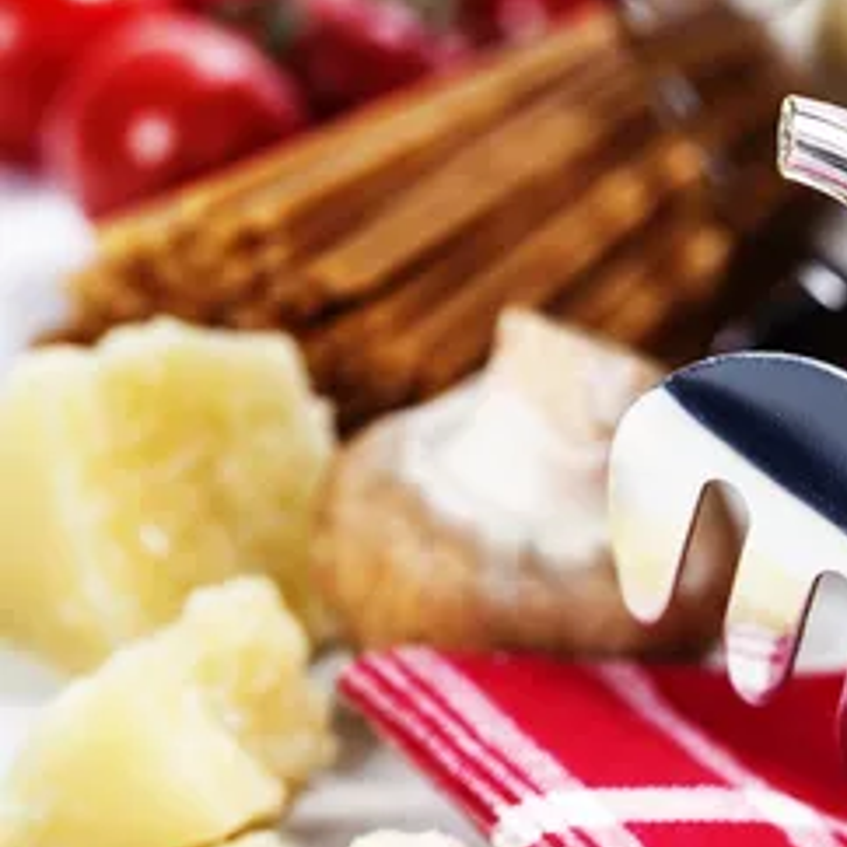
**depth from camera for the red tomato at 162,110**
Roughly 86.3cm

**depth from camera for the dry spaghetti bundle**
Roughly 81.1cm

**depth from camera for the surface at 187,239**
Roughly 79.3cm

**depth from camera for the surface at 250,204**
Roughly 80.5cm

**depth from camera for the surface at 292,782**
Roughly 68.9cm

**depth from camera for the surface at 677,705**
Roughly 69.3cm

